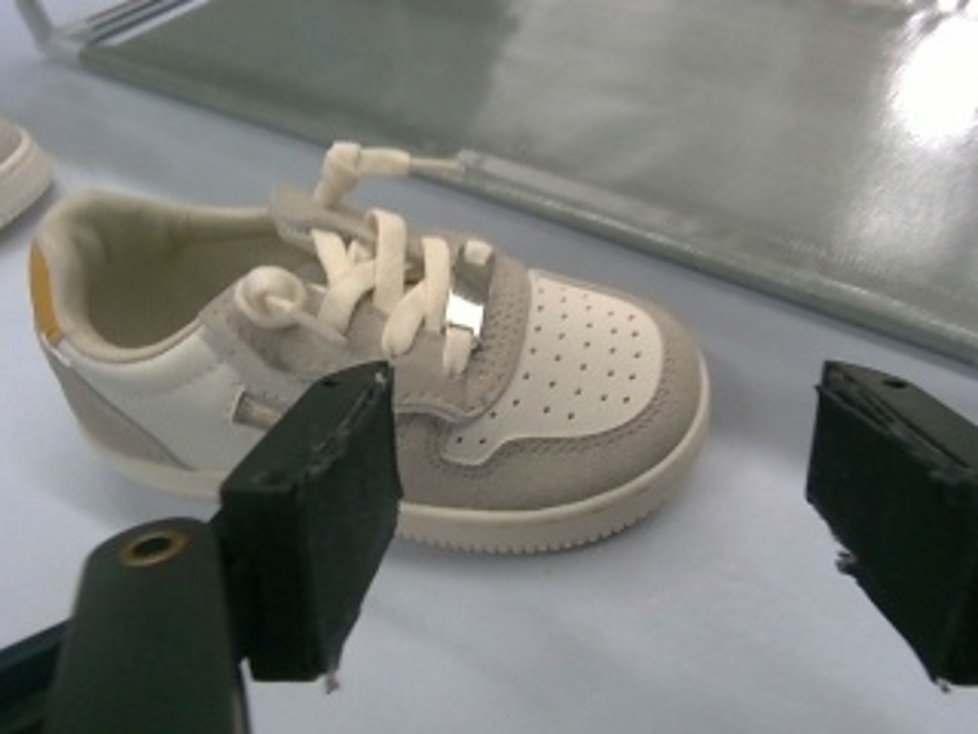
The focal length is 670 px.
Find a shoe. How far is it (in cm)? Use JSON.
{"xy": [273, 285], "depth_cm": 12.9}
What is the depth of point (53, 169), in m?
0.282
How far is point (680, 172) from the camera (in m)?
0.263
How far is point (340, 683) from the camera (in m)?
0.148
